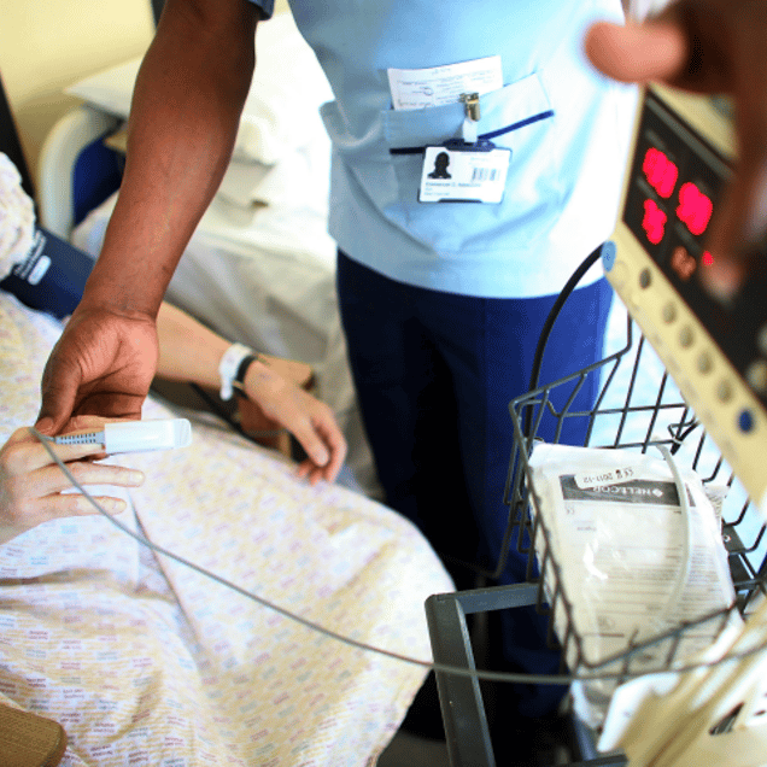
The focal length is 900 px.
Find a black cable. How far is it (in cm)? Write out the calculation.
Position in the image: (549, 329)
Endpoints: (522, 433), (599, 247)
Apparent size = √((599 - 522)² + (433 - 247)²) = 201 px
Actual size ≈ 15.8 cm
Distance from the camera = focal length · actual size / apparent size = 900 · 15.8 / 201 = 70.7 cm
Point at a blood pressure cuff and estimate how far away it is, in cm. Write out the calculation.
Position in the image: (50, 275)
Endpoints: (18, 299), (82, 251)
Apparent size = √((82 - 18)² + (299 - 251)²) = 80 px
Actual size ≈ 11.3 cm
Distance from the camera = focal length · actual size / apparent size = 900 · 11.3 / 80 = 127.1 cm
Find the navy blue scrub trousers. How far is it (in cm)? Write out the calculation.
Position in the image: (464, 417)
Endpoints: (435, 291), (522, 714)
Apparent size = √((522 - 435)² + (714 - 291)²) = 432 px
Actual size ≈ 56.7 cm
Distance from the camera = focal length · actual size / apparent size = 900 · 56.7 / 432 = 118.1 cm
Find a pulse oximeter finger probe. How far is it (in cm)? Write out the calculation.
Position in the image: (135, 435)
Endpoints: (53, 440), (191, 432)
Apparent size = √((191 - 53)² + (440 - 432)²) = 138 px
Actual size ≈ 11.5 cm
Distance from the camera = focal length · actual size / apparent size = 900 · 11.5 / 138 = 75.0 cm
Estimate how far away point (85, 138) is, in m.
1.663
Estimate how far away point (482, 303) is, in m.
1.025
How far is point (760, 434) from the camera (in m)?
0.514
